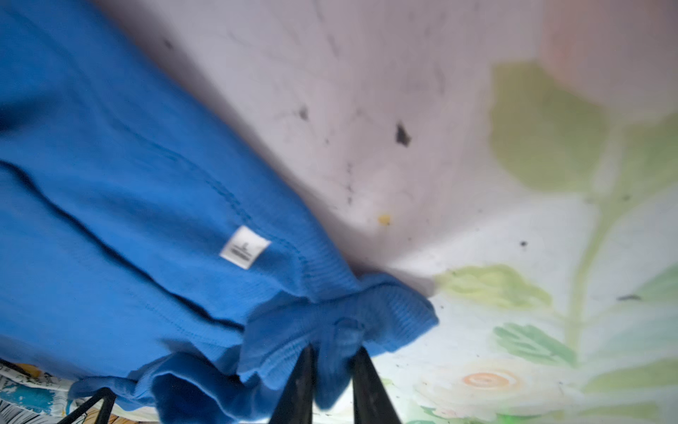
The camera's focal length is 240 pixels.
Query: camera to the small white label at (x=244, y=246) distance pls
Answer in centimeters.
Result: 9.1
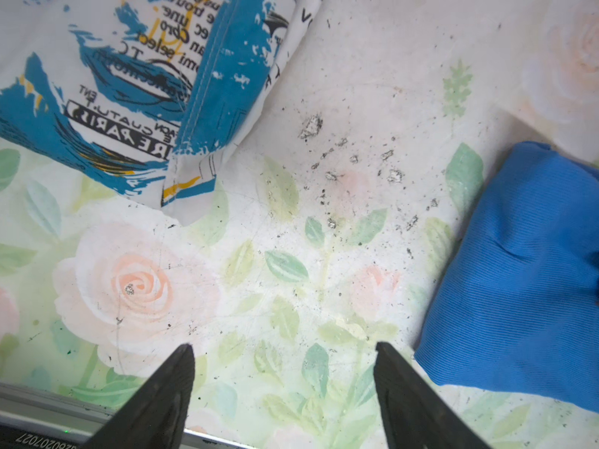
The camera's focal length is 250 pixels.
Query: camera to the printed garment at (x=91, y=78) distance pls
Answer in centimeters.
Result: 11.1
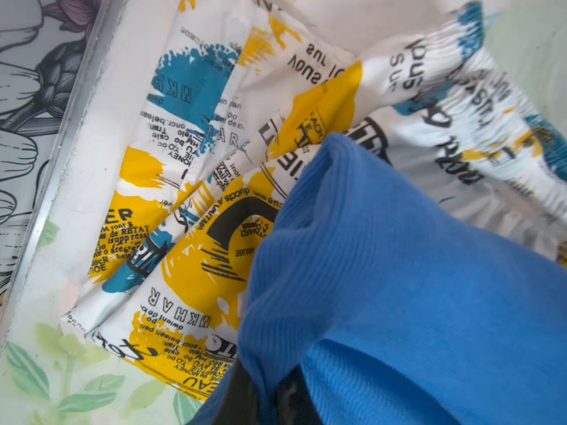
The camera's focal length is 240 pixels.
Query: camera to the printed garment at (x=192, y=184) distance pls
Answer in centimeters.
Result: 14.4
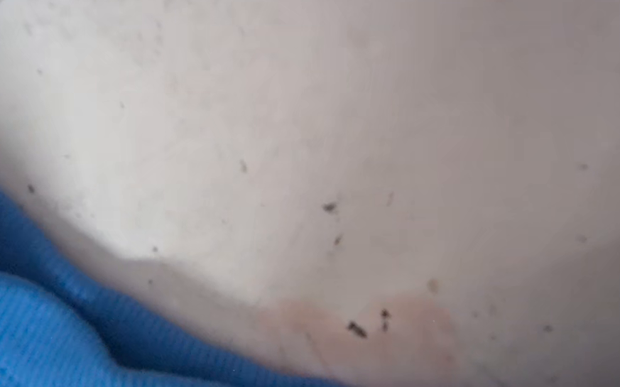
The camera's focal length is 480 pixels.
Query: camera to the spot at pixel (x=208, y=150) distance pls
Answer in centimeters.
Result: 8.3
